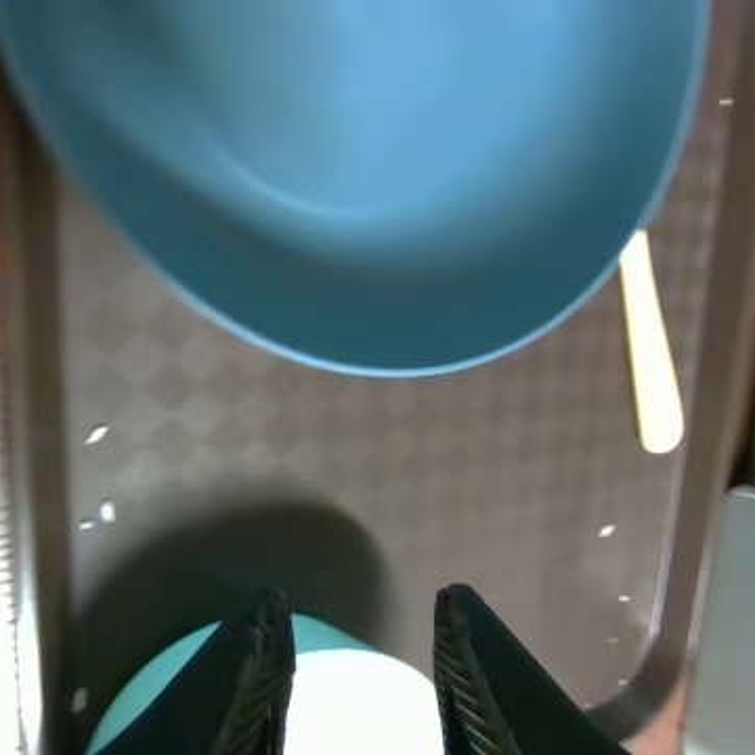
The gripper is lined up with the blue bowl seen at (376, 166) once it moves 0.3 inches right and 1.5 inches up.
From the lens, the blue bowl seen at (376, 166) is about 8.5 inches away.
